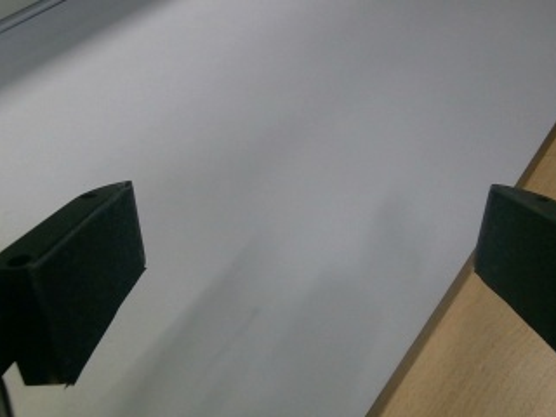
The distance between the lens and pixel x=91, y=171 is 6.2in.
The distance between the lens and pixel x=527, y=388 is 4.9in.
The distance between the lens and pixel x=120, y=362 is 4.6in.
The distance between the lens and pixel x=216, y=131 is 6.6in.
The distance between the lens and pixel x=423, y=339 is 5.1in.
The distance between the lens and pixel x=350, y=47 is 7.7in.
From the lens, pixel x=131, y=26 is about 8.0in away.
